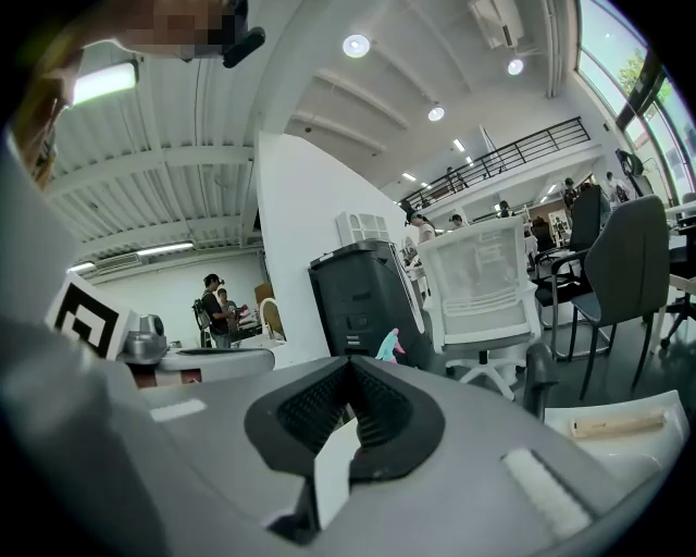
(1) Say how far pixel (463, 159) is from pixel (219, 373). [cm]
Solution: The 3D distance between pixel (463, 159) and pixel (219, 373) comes to 709.9 centimetres.
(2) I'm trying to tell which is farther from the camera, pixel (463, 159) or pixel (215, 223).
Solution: Measured from the camera, the farther of pixel (463, 159) and pixel (215, 223) is pixel (463, 159).
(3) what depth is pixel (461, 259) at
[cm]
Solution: The depth of pixel (461, 259) is 58.0 centimetres.
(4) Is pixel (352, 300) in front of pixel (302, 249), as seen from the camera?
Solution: yes
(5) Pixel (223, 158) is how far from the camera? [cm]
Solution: The camera sees pixel (223, 158) at a depth of 126.4 centimetres.
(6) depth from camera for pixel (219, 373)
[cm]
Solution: The camera sees pixel (219, 373) at a depth of 8.8 centimetres.
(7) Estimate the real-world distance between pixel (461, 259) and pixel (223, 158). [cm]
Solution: Pixel (223, 158) lies at a distance from pixel (461, 259) of about 225.8 centimetres.
